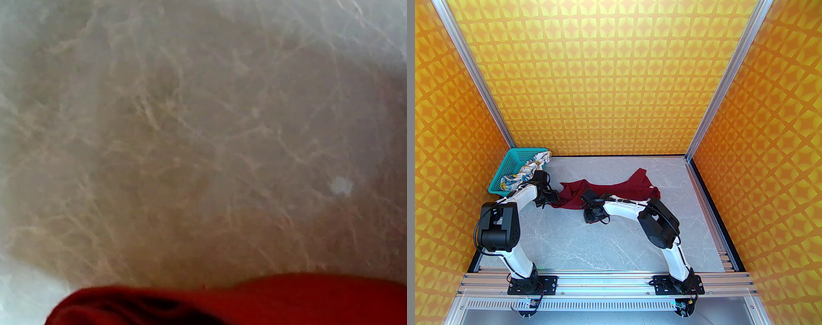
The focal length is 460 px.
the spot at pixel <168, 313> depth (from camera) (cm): 10.6
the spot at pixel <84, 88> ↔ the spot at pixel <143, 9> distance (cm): 2.5
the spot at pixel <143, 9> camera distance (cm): 11.2
